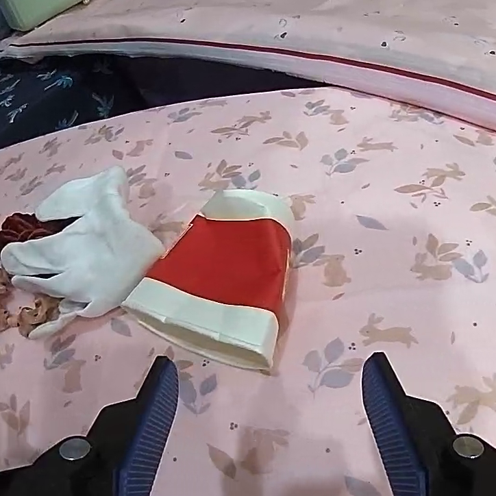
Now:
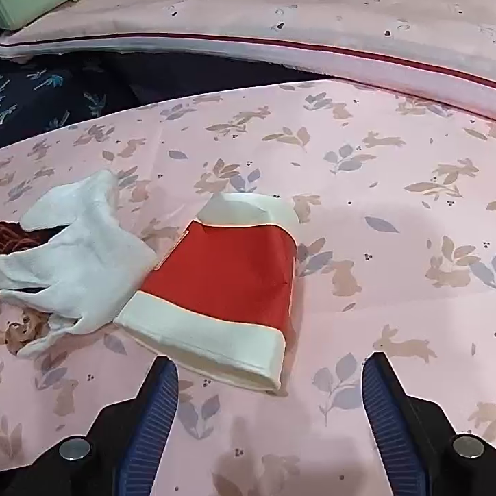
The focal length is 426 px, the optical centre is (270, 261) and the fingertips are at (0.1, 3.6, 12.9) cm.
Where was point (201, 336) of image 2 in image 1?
[202, 317]
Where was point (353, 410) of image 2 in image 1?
[339, 389]
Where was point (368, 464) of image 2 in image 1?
[353, 439]
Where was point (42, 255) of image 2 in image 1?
[56, 243]
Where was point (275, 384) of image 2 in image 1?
[268, 363]
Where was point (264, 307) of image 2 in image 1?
[260, 292]
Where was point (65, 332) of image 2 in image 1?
[75, 315]
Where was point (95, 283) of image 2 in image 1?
[105, 271]
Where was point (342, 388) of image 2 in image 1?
[330, 369]
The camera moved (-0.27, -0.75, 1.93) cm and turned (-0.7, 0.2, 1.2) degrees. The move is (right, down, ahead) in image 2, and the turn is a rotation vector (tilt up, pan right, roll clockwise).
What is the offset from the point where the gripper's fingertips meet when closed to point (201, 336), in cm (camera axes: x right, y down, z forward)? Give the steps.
Same point in image 1: (202, 317)
Lens distortion: small
With the camera's turn undone = (202, 317) rotated by (0.7, -0.2, -1.2) degrees = (202, 313)
Disparity in y = 313 − 336 = -23 px
Pixels from centre = 313 − 261 = 52 px
Depth = (focal length × move down − pixels from centre × move ahead) ÷ disparity = (426 × (-0.75) − 52 × 1.93) ÷ (-23) = (-319.5 − 100.36) ÷ (-23) = -419.86 ÷ (-23) = 18.3 cm
Right of the camera = (x − centre x) × depth ÷ focal length = (201 − 270) × 18.3 ÷ 426 = -3.0 cm
Down from the camera = (y − centre y) × depth ÷ focal length = (336 − 261) × 18.3 ÷ 426 = 3.2 cm
From the fingertips = (right, down, depth) − fingertips = (-3.0, 3.2, 18.3) − (0.1, 3.6, 12.9) = (-3.1, -0.4, 5.4) cm
Between the fingers? no
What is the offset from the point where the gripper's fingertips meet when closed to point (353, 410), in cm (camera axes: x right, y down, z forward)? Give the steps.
Same point in image 1: (339, 389)
Lens distortion: too large to triangulate
Depth ≈ 17.5 cm
Right of the camera ≈ 3.6 cm
Down from the camera ≈ 6.5 cm
From the fingertips = (right, down, depth) − fingertips = (3.6, 6.5, 17.5) − (0.1, 3.6, 12.9) = (3.5, 2.9, 4.6) cm
Between the fingers? no
